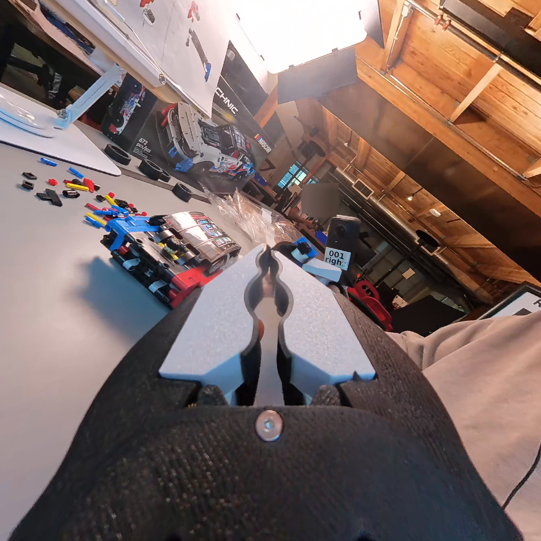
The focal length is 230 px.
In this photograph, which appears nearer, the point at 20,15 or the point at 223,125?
the point at 223,125

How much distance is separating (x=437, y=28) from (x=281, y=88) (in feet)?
11.822

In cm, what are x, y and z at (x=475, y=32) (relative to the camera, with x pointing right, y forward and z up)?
(181.0, 200.7, 210.2)

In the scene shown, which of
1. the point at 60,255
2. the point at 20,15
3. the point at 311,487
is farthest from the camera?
the point at 20,15

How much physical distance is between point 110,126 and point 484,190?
15.024 ft

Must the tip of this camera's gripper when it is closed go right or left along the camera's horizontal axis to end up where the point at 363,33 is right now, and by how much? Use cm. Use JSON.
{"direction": "right", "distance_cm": 20.5}

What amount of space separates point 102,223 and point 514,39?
10.952ft

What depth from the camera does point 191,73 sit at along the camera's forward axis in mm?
396

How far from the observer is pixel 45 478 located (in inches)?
4.03

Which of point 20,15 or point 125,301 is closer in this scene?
point 125,301

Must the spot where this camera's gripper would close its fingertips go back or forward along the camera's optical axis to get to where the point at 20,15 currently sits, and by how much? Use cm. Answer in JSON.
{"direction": "forward", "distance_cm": 89.8}

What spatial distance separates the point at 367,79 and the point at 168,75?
4415 millimetres

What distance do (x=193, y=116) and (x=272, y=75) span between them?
0.320 metres

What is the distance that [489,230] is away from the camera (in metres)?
3.571

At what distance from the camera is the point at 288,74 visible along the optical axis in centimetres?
63.1

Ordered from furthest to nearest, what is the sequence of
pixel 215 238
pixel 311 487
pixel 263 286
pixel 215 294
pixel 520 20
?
pixel 520 20, pixel 263 286, pixel 215 238, pixel 215 294, pixel 311 487

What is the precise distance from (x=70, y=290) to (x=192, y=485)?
0.196 meters

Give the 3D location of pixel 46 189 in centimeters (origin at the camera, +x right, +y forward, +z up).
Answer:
(-23.4, 23.7, 8.4)

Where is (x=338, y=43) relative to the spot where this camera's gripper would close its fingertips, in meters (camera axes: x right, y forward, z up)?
(0.161, 0.382, 0.519)

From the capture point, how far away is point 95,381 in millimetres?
144

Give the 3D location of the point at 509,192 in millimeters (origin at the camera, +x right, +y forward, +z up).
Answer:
(3251, 3086, 1056)

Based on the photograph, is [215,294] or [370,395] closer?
[370,395]

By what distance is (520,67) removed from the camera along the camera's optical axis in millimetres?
1969

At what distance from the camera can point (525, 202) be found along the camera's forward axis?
3041 mm

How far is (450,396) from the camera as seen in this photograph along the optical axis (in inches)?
10.87

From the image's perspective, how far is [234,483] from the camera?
4.2cm

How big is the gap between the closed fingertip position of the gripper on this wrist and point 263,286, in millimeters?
263
